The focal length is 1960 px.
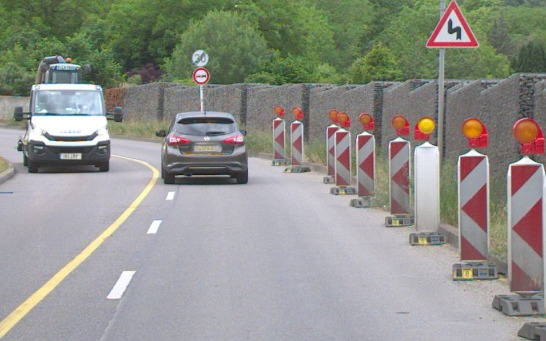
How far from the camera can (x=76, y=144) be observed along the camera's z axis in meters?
48.2

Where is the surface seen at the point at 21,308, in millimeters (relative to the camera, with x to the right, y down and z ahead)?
(-2114, 1153, 16477)

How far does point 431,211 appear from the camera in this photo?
2386 centimetres

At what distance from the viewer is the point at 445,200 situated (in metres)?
23.9

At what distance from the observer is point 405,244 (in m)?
23.9

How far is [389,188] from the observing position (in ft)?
106

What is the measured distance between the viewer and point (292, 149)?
50818 mm

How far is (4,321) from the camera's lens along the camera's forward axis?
15.4 meters

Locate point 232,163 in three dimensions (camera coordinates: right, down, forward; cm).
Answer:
(-82, -14, 4023)

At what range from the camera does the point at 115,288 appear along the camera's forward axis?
18390 millimetres

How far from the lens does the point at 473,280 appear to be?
18.8 m
